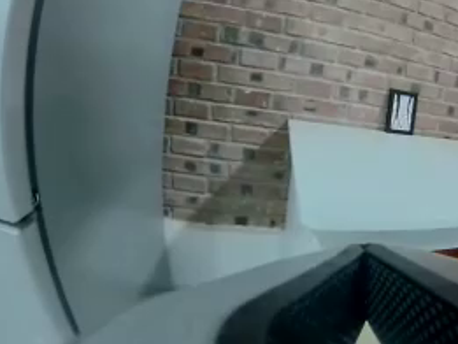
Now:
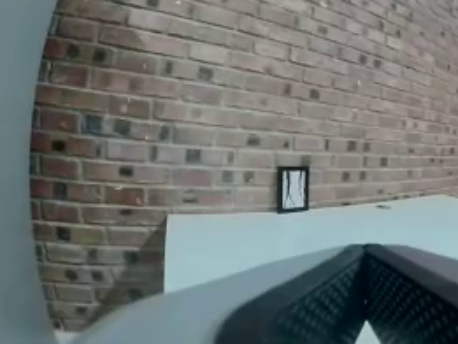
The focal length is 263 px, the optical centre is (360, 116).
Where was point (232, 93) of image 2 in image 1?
[354, 17]
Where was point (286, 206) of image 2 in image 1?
[394, 127]
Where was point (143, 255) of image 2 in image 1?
[260, 153]
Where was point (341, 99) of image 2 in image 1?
[453, 33]
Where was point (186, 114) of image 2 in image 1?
[313, 32]
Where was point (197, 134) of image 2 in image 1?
[321, 50]
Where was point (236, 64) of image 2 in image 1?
out of view
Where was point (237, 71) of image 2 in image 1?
out of view
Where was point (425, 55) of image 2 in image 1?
out of view
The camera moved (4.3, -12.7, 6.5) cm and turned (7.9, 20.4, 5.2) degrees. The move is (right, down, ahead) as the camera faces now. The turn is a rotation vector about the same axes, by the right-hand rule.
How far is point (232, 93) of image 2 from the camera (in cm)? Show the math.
Match in image 1: (354, 17)
Lens distortion: too large to triangulate
Estimated depth ~ 74.4 cm
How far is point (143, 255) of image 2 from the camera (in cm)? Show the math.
Match in image 1: (260, 153)
Lens distortion: too large to triangulate
Estimated depth ~ 56.5 cm
